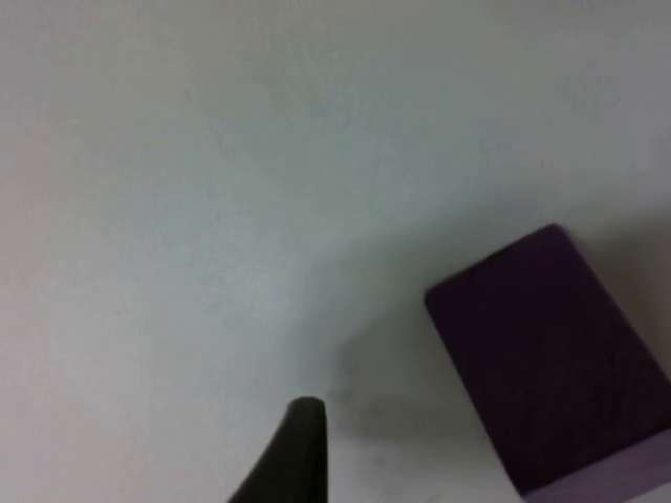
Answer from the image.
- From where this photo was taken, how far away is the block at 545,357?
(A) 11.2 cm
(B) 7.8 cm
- (A)
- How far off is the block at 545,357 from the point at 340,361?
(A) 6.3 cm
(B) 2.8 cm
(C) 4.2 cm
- (C)
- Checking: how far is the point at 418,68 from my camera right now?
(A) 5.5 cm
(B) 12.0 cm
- (B)
